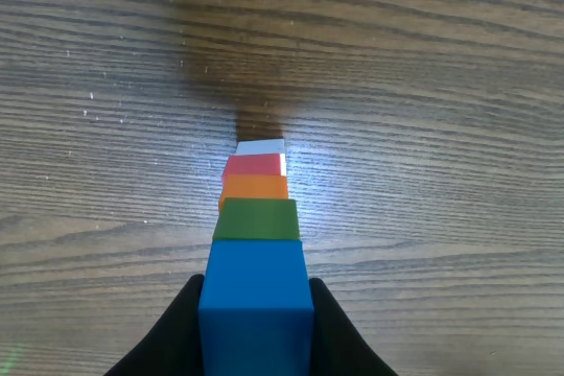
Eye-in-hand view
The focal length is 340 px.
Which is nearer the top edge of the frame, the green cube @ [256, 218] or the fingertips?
the green cube @ [256, 218]
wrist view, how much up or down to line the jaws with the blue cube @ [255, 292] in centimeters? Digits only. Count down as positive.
-1.5
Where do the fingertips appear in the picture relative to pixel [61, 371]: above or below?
above
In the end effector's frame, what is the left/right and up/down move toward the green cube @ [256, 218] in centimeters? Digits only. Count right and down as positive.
(-0.2, -1.5)
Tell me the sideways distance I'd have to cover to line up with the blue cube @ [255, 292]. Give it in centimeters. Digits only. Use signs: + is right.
-0.1
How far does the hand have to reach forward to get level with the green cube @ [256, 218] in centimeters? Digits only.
1.9
